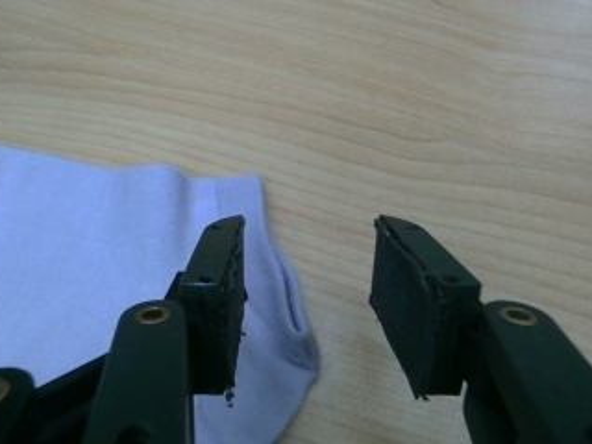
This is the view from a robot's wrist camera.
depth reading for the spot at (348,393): 116 millimetres
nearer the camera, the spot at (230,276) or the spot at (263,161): the spot at (230,276)
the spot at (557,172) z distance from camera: 152 millimetres
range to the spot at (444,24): 195 millimetres
